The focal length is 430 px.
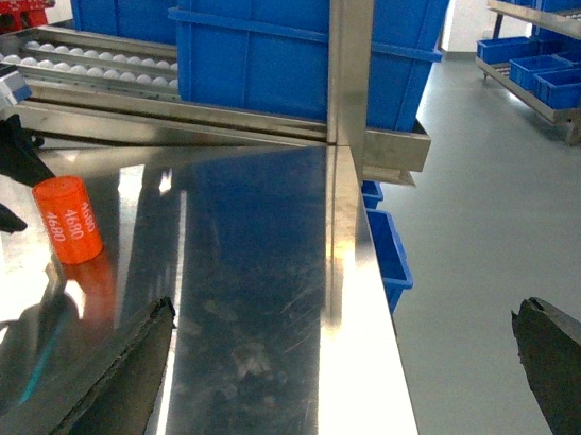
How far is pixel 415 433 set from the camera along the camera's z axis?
28.2cm

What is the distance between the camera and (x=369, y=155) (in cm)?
80.0

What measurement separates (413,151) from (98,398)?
78.2 cm

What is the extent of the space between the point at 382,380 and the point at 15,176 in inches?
17.18

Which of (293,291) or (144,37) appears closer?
(293,291)

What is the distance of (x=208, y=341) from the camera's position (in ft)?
1.181

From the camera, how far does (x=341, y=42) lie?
2.117ft

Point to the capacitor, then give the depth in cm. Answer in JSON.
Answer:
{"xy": [68, 221], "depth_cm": 42.7}

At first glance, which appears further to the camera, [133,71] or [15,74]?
[133,71]

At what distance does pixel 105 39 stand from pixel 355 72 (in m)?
0.792

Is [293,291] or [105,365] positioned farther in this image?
[293,291]

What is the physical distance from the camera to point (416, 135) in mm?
797

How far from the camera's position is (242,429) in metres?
0.290

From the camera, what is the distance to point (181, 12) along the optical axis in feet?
2.338

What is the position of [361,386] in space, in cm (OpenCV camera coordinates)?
(5.3, 12.6, 31.7)

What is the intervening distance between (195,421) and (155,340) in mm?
234

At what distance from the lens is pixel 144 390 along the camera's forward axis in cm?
9.0

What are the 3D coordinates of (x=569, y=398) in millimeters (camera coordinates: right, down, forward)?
(53, 35, 80)
